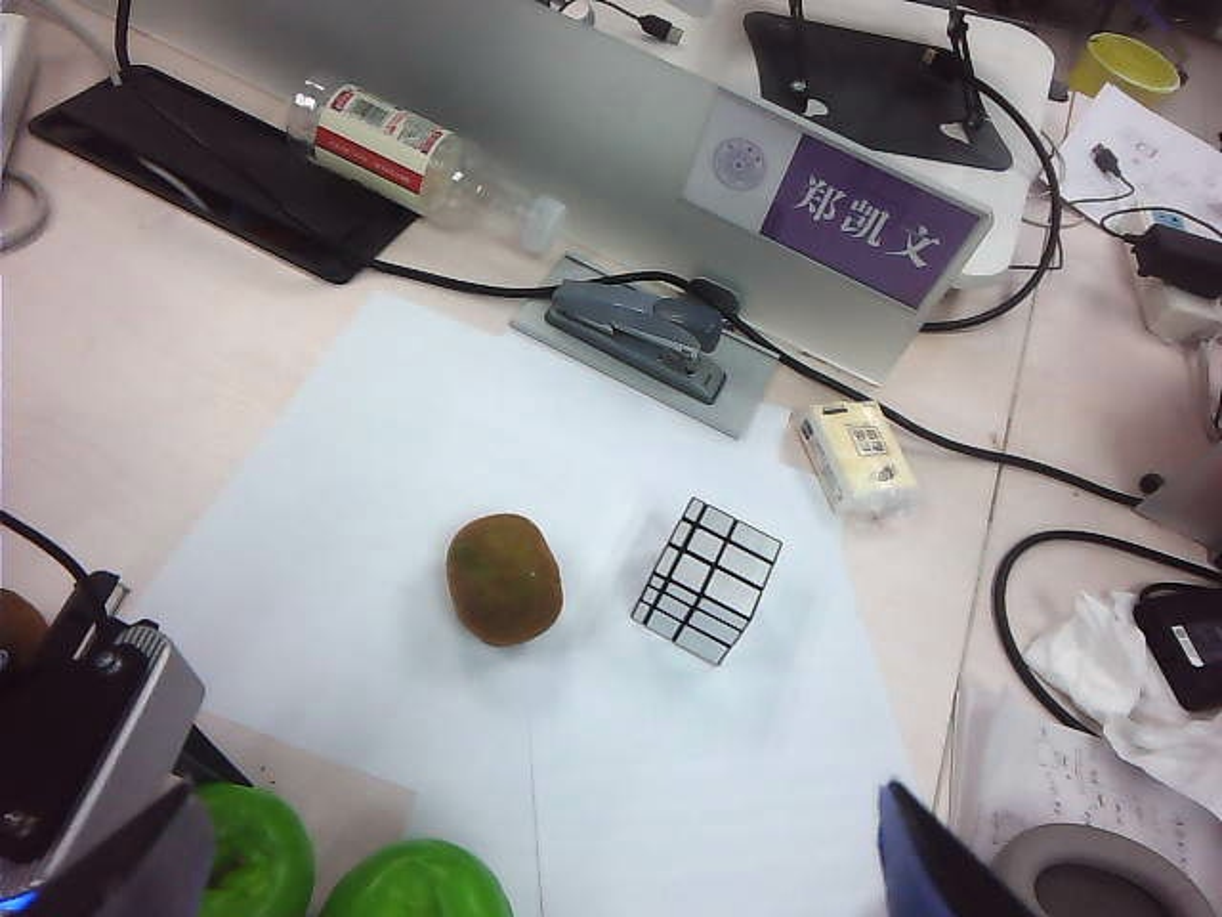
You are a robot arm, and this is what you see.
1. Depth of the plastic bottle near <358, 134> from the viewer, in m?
0.617 metres
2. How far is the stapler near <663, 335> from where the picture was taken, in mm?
591 millimetres
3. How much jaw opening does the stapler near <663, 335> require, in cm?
5.2 centimetres
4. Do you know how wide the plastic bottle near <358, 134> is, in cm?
6.1 centimetres
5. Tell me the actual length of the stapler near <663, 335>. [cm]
11.2 centimetres
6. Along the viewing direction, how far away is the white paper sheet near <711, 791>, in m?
0.457 metres
